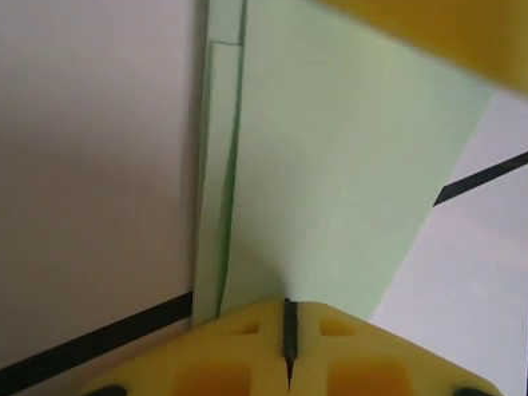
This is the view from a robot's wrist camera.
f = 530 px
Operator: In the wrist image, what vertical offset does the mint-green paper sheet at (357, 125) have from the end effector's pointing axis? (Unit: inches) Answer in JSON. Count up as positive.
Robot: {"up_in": 1.1}
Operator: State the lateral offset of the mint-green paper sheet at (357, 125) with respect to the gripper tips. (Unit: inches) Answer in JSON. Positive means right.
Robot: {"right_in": 0.5}
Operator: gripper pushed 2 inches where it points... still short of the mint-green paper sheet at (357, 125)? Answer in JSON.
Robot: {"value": false}
